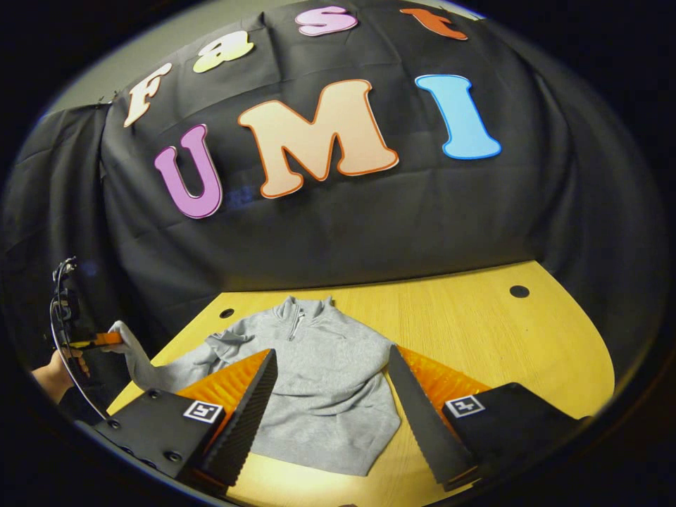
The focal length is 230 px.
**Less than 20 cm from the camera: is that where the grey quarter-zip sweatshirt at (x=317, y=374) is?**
No

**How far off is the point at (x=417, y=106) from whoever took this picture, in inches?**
16.7 in

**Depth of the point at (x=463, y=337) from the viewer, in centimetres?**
36.7 cm

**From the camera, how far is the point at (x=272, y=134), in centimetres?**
50.2 cm

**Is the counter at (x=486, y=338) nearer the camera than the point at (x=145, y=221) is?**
Yes

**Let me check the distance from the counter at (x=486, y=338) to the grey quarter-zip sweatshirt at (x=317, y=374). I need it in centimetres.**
32.7 cm

